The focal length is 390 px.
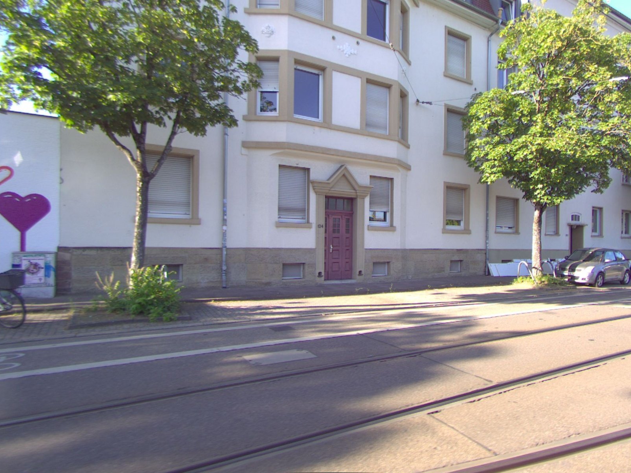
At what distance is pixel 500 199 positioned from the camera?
17945 millimetres

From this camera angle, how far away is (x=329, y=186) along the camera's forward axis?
12919 millimetres

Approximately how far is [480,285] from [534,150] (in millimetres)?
4858

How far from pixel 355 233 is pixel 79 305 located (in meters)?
8.25

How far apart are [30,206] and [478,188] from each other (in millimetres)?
15883

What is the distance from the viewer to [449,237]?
1615cm

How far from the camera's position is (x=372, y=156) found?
43.9 feet

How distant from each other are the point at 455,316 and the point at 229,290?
6.00m

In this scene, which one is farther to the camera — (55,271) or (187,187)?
(187,187)

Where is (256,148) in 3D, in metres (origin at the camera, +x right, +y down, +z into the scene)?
(-1.80, -2.58, 12.02)

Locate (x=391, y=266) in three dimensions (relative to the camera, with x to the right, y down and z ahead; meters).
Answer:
(2.80, 1.06, 14.21)

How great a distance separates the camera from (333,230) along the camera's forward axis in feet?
49.3

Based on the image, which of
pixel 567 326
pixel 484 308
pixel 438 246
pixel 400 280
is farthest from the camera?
pixel 438 246

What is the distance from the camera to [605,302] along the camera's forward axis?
975 cm

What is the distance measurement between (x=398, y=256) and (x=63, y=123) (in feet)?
35.8

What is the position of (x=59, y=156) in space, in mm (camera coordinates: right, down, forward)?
(-6244, -1882, 9873)

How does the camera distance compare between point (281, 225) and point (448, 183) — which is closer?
point (281, 225)

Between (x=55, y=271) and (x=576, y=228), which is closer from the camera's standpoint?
(x=55, y=271)

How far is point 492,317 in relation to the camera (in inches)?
312

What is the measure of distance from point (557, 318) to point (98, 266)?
1090 cm

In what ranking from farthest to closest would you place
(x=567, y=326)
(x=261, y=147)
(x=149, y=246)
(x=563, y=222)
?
(x=563, y=222) → (x=261, y=147) → (x=149, y=246) → (x=567, y=326)

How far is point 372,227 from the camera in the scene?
1378 centimetres

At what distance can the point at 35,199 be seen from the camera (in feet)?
31.7
